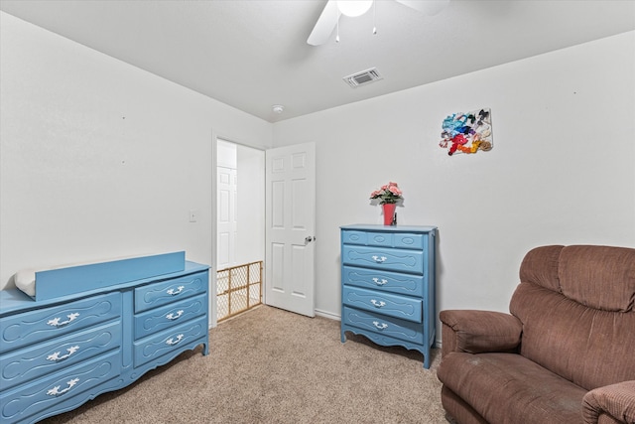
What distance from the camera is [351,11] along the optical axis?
124 centimetres

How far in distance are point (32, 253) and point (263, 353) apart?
1745 mm

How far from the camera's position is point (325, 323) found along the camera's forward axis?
2.99 m

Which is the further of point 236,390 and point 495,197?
point 495,197

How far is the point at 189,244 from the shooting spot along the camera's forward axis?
2623 millimetres

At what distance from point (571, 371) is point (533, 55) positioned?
2099mm

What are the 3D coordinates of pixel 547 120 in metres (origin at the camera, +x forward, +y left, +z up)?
(2.03, -1.69, 0.67)

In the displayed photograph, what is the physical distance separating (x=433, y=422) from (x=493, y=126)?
2.14 m

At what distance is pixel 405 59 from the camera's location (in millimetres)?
2082

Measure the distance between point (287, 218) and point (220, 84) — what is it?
5.13 ft

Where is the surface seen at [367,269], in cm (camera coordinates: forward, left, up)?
(241, -44, -50)

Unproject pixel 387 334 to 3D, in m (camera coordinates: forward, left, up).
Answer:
(2.32, -0.59, -1.03)

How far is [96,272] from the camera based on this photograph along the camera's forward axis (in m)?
1.72

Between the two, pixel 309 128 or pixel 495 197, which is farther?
pixel 309 128

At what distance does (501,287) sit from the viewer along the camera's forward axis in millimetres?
2213

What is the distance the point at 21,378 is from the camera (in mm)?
1422

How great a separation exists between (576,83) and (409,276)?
1.80m

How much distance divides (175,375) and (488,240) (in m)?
2.65

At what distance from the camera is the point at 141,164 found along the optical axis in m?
2.28

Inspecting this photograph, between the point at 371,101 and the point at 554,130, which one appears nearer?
the point at 554,130

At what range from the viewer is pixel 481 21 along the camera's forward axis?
1.67 meters

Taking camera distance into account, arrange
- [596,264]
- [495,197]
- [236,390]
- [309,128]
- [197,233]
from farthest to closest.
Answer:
[309,128] → [197,233] → [495,197] → [236,390] → [596,264]

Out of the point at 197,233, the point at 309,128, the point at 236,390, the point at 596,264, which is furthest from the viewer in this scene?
the point at 309,128
